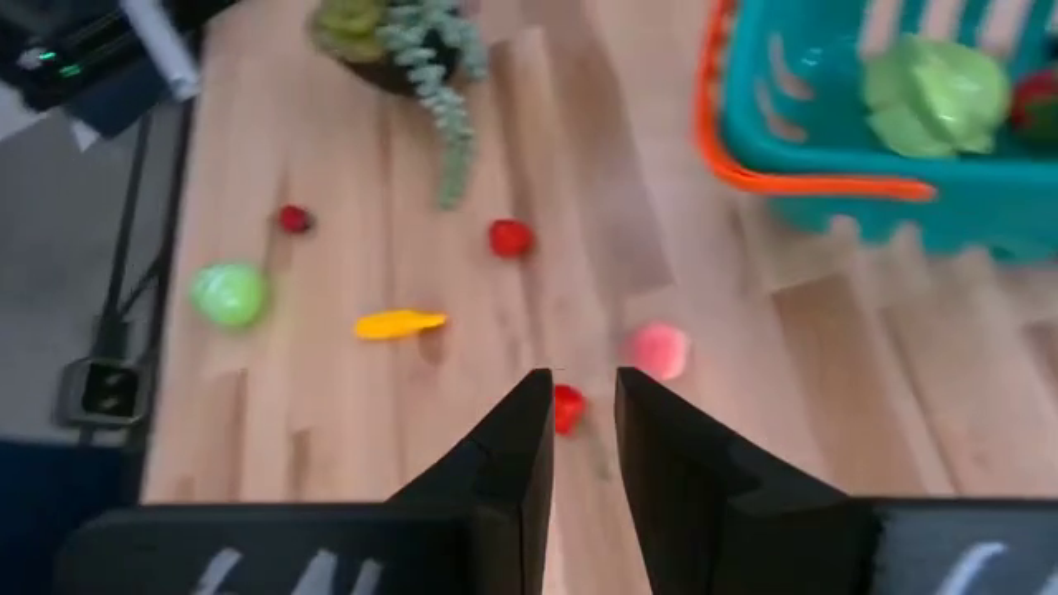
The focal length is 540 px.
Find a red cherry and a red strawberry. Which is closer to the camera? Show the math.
Red cherry: at (513, 240), depth ≈ 32.3 cm
Red strawberry: at (571, 404), depth ≈ 27.7 cm
Comparison: 27.7 < 32.3
Closer: red strawberry
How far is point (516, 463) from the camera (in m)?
0.066
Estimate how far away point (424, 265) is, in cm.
35.9
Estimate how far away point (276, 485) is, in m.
0.343
